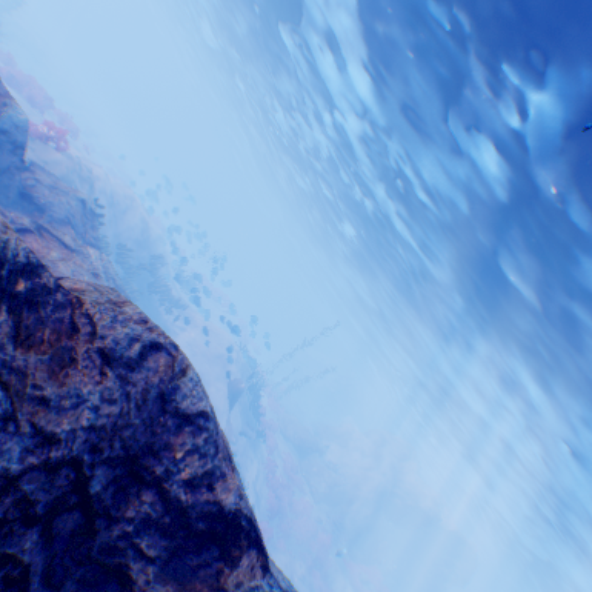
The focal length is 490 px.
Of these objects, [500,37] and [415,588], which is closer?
[500,37]

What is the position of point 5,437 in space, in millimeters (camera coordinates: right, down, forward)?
(-1561, 759, 2534)

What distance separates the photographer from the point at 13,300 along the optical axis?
2.92 m

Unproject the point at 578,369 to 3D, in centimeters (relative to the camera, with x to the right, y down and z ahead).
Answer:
(789, 209, 1430)

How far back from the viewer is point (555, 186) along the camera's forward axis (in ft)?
35.2

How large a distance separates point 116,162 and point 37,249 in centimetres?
4351

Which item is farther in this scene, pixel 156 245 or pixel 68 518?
pixel 156 245

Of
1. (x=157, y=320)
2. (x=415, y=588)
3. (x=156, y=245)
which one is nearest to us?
(x=157, y=320)

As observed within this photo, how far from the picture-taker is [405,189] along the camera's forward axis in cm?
1875

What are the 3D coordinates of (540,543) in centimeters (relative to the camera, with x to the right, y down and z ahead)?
(1523, 1558, 3164)

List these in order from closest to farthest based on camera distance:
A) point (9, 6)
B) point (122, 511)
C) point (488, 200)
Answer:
point (122, 511) < point (488, 200) < point (9, 6)

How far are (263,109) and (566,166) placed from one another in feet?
93.2

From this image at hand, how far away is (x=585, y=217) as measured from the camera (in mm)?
10431

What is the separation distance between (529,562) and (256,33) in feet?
137

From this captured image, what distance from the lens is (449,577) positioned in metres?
41.0

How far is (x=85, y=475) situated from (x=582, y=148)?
392 inches

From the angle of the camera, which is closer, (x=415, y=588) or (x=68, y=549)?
(x=68, y=549)

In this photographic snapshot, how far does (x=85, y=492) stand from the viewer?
3.00 meters

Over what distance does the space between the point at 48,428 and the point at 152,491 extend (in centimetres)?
89

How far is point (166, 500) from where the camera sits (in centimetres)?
332

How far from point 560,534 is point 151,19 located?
86.5 meters

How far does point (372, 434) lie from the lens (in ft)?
145

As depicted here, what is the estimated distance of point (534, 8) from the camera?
28.2ft
